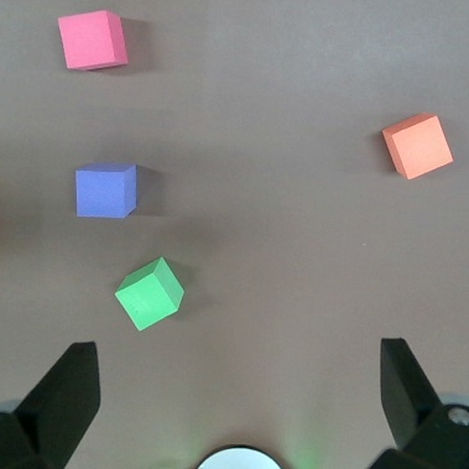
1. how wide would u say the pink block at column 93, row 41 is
Roughly 0.07 m.
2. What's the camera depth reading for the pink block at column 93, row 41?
It's roughly 0.56 m from the lens.
